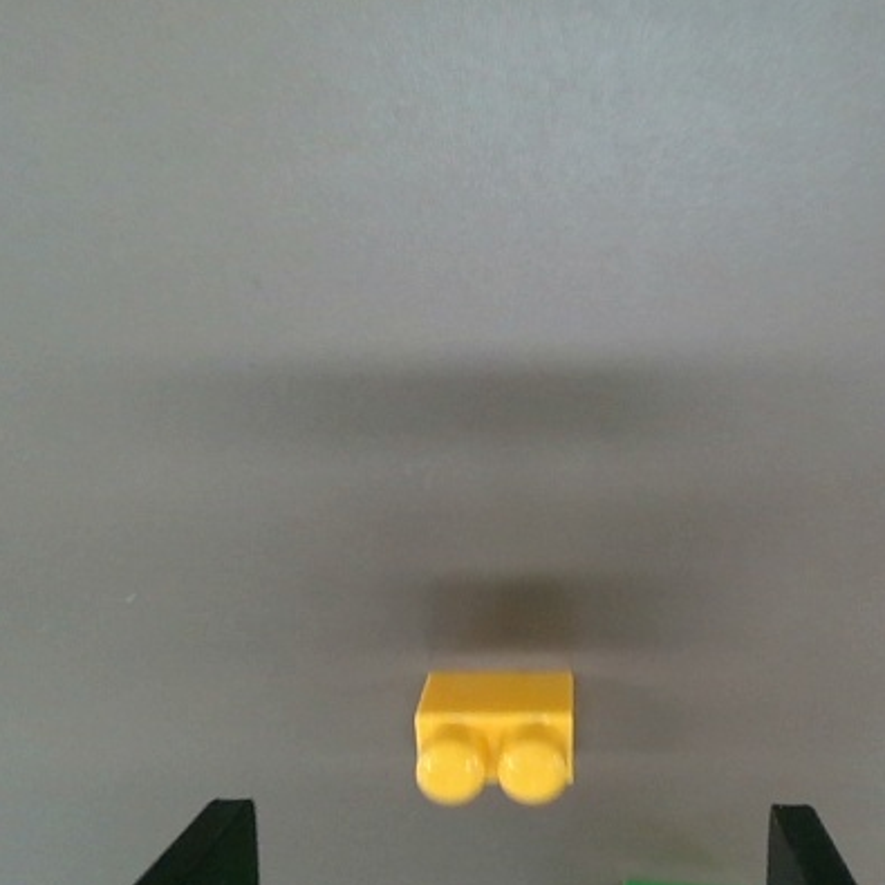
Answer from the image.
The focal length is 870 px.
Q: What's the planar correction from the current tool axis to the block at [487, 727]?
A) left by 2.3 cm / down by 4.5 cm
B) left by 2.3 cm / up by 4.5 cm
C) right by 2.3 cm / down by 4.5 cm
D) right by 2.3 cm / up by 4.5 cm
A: A
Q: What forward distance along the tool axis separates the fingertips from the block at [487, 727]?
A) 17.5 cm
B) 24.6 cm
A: A
